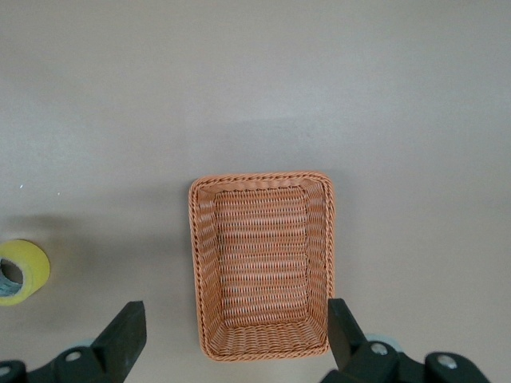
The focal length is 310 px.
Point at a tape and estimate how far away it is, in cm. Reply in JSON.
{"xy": [24, 270], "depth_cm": 52.2}
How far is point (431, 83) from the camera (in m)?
0.554
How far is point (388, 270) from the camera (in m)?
0.605
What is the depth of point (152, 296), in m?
0.601
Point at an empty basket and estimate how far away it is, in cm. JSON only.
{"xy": [261, 264], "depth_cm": 58.4}
